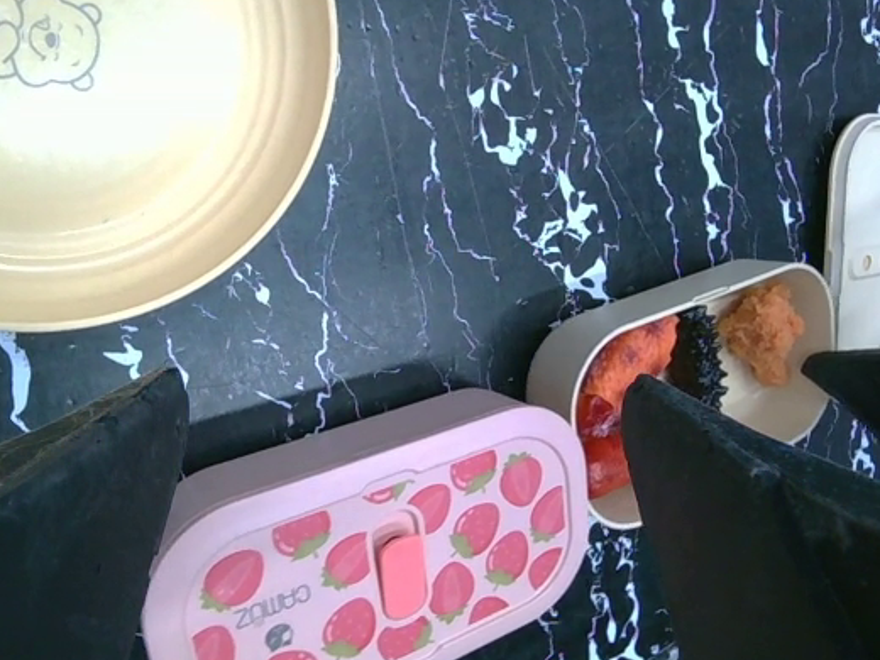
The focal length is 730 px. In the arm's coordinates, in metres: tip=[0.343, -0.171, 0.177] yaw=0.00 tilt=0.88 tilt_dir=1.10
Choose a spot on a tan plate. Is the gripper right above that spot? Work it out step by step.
Tan plate: pixel (24, 77)
Where the gripper would land: (212, 297)
Error right in the image ~ -0.062 m
Error up in the image ~ 0.079 m
Image right, in the arm's axes = (cos(yaw), sin(yaw)) = (cos(0.00), sin(0.00)) = (1.000, 0.000)
Image up, in the arm's axes = (-sin(yaw), cos(yaw)) = (0.000, 1.000)
Move = error right * image right + error up * image up = -0.062 * (1.000, 0.000) + 0.079 * (0.000, 1.000) = (-0.062, 0.079) m
New position = tip + move = (0.343, -0.171) + (-0.062, 0.079) = (0.281, -0.092) m
Length of the move = sqrt((-0.062)**2 + 0.079**2) = 0.100 m
Lined up (within 0.02 m)? 0.100 >= 0.02, so no
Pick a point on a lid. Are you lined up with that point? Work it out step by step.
Lid: pixel (877, 166)
Where the gripper would land: (212, 297)
Error right in the image ~ 0.421 m
Error up in the image ~ 0.065 m
Image right, in the arm's axes = (cos(yaw), sin(yaw)) = (cos(0.00), sin(0.00)) = (1.000, 0.000)
Image up, in the arm's axes = (-sin(yaw), cos(yaw)) = (0.000, 1.000)
Move = error right * image right + error up * image up = 0.421 * (1.000, 0.000) + 0.065 * (0.000, 1.000) = (0.421, 0.065) m
New position = tip + move = (0.343, -0.171) + (0.421, 0.065) = (0.764, -0.106) m
Length of the move = sqrt(0.421**2 + 0.065**2) = 0.426 m
Lined up (within 0.02 m)? 0.426 >= 0.02, so no
